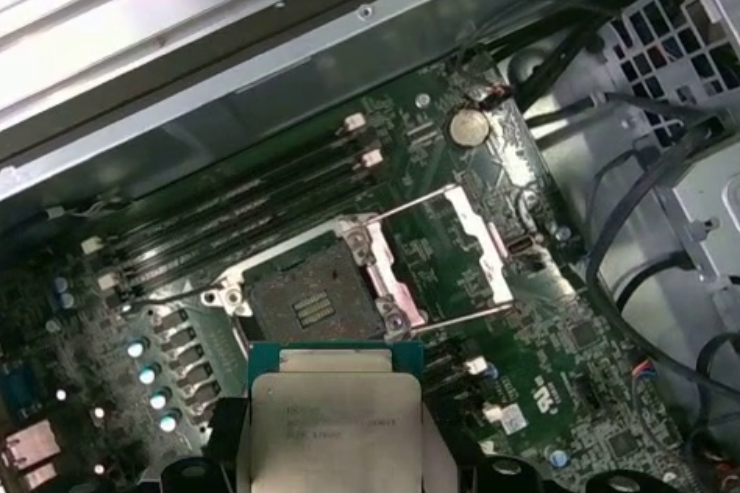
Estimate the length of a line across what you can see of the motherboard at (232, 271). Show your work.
Real size: about 30.0 cm
Edge pixels: (4, 268), (575, 276)
Apparent size = sqrt((575 - 4)^2 + (276 - 268)^2) = 571 px
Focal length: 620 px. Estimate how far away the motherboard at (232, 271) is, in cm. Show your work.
Distance = focal length * real size / apparent size = 620 * 30.0 / 571 = 32.6 cm
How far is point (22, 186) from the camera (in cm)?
18.1
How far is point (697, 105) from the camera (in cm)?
28.9
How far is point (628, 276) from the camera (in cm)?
33.3
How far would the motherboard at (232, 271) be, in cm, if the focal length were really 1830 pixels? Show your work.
Distance = focal length * real size / apparent size = 1830 * 30.0 / 571 = 96.1 cm
